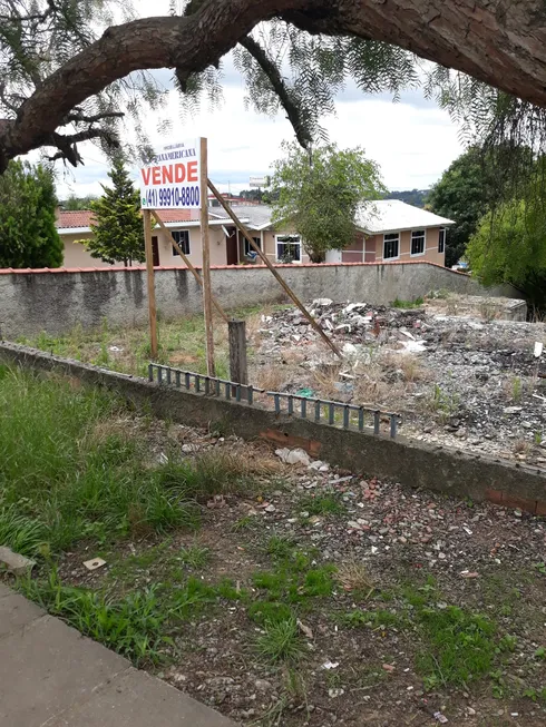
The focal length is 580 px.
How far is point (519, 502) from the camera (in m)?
3.518
